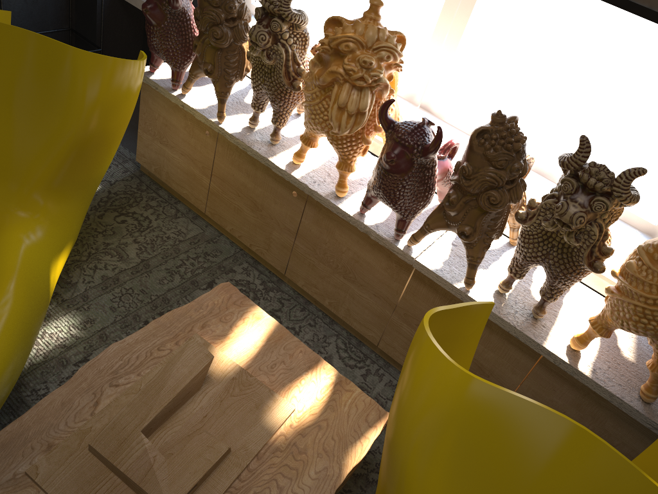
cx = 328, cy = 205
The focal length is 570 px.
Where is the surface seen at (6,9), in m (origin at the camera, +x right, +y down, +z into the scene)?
(-1.53, -0.93, 2.69)

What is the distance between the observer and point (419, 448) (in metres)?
1.03

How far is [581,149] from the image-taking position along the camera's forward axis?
1374 mm

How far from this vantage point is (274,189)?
2.09 m

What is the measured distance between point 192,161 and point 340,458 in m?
1.35

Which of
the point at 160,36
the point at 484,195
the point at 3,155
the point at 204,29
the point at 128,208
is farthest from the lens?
the point at 128,208

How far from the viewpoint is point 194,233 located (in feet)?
7.80

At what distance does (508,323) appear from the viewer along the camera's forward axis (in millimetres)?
1651

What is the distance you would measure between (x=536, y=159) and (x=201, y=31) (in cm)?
144

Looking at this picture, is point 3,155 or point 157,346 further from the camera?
point 3,155

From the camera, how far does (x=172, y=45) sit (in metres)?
2.10

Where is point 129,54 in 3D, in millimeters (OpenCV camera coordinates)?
(-1114, -845, 3175)

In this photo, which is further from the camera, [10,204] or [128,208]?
[128,208]

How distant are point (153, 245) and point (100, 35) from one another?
1.35 metres

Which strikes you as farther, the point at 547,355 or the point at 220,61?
the point at 220,61

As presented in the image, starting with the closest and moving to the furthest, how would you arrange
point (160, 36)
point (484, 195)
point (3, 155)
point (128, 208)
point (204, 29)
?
point (484, 195), point (3, 155), point (204, 29), point (160, 36), point (128, 208)

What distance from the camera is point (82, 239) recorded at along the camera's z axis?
2.19 m

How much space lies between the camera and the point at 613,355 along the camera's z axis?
65.2 inches

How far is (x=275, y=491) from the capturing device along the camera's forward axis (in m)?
1.32

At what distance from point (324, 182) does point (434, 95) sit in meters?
0.87

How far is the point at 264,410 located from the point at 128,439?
345 mm

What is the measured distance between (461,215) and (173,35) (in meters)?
1.23

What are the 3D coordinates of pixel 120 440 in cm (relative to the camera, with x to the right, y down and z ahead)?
(-46, 52, 126)
